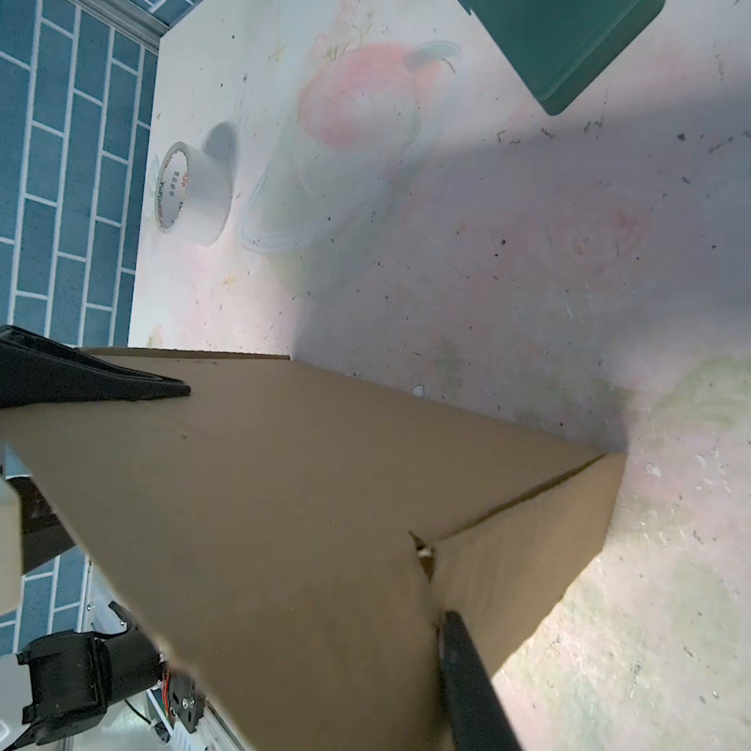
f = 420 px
Does the dark green block lie closer than 42cm to the tips of the claw? Reply YES or NO. Answer: YES
